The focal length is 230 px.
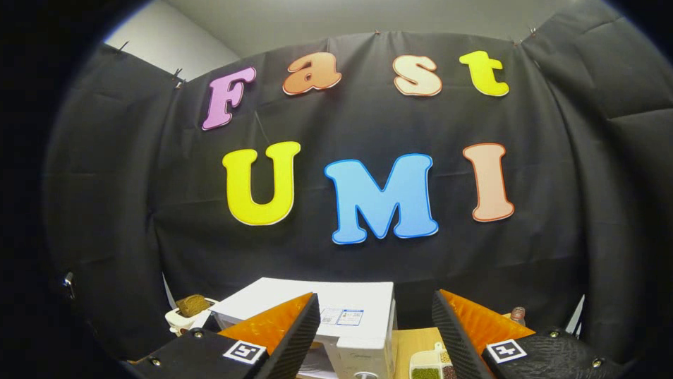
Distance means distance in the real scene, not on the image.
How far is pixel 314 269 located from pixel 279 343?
64.7cm

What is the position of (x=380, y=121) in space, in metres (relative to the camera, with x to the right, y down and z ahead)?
(0.134, -0.248, 0.683)

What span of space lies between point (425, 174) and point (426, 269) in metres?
0.335

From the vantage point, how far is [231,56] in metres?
1.742

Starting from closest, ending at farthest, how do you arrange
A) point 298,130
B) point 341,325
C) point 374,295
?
point 341,325, point 374,295, point 298,130

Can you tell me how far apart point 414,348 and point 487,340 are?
57.6 cm

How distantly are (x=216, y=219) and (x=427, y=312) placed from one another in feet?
2.778

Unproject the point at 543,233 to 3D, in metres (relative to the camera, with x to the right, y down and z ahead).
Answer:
(0.673, 0.157, 0.495)

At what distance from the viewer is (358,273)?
0.659 m

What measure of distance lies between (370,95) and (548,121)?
66.5 cm

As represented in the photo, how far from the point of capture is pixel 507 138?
0.574 meters

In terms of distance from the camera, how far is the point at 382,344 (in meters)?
0.263

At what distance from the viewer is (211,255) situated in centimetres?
77.8

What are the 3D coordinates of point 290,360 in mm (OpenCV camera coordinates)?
(-27, 91, 77)

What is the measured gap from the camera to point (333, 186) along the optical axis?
697mm

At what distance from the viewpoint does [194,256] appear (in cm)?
78.2

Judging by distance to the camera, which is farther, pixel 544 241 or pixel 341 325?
pixel 544 241

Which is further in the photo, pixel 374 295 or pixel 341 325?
pixel 374 295

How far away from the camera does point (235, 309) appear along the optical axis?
1.313 feet

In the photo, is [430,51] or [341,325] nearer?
[341,325]

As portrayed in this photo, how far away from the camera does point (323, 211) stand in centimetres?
69.8

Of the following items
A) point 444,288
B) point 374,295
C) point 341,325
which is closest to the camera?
point 341,325

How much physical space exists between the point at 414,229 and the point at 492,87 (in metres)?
0.653
